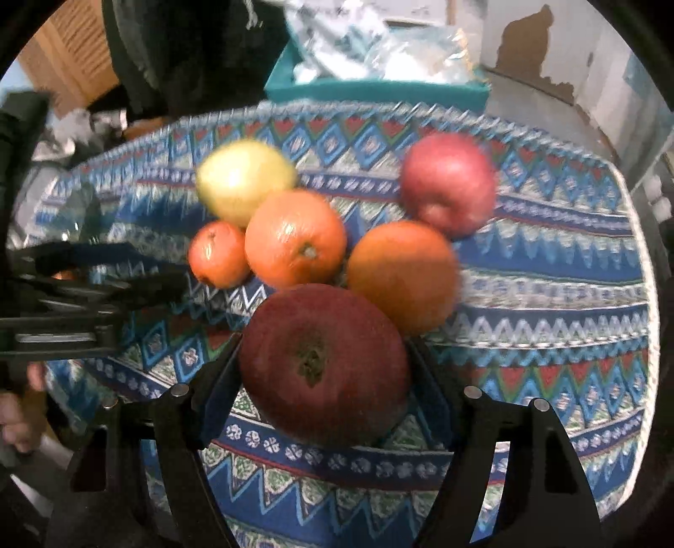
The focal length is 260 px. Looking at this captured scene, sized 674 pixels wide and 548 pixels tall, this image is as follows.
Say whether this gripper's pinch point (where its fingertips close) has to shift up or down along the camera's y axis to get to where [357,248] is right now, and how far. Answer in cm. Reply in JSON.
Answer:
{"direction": "up", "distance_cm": 5.0}

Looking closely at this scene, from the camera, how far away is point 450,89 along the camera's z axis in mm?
273

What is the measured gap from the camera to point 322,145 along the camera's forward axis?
222 mm

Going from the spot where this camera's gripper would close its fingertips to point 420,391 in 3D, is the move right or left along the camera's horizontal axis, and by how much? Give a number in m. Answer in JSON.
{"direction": "right", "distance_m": 0.035}

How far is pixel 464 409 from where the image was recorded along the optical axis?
0.07 m

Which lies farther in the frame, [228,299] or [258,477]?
[228,299]

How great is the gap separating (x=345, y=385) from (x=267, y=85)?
1.373ft

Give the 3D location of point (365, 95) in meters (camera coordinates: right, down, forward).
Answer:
(0.057, -0.258, 0.312)

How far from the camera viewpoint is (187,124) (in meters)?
0.26

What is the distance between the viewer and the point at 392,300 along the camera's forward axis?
128 millimetres

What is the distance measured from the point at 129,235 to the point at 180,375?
0.490ft

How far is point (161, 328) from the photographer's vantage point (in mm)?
180

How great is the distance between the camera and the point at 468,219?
145mm

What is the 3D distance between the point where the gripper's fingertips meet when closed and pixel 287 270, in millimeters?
47

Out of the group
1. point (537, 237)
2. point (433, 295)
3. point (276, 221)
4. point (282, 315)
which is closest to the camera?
point (282, 315)

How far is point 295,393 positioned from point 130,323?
18.5 centimetres

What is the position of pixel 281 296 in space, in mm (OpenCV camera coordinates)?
(-17, 9, 98)

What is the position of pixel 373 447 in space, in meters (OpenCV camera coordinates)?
(0.028, 0.106, 0.130)

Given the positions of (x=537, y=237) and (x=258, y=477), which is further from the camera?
(x=537, y=237)

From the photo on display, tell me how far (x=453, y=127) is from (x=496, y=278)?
14.9 cm

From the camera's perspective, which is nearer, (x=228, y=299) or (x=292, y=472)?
(x=292, y=472)

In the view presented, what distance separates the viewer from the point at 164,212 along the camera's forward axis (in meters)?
0.22

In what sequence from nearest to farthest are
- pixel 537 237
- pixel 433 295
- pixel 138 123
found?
1. pixel 433 295
2. pixel 537 237
3. pixel 138 123

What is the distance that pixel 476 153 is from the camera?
0.13 metres

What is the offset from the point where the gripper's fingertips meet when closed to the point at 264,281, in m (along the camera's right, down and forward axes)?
(-0.039, -0.031, 0.028)

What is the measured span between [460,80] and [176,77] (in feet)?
1.77

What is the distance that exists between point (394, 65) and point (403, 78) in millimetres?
30
